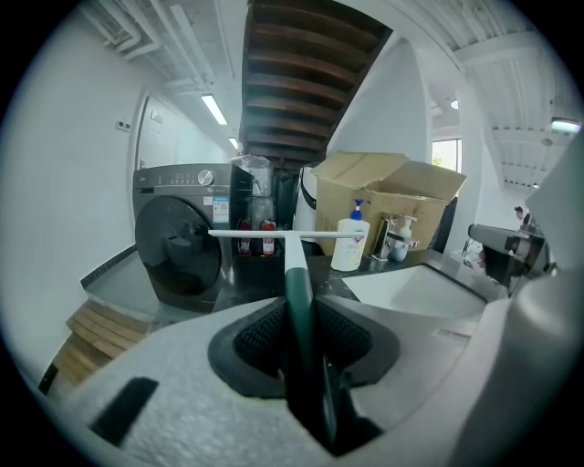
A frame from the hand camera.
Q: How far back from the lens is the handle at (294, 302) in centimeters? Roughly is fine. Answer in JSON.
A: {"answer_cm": 10}
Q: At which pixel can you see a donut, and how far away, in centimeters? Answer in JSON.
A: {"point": null, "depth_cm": null}
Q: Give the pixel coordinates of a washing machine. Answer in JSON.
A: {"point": [178, 238]}
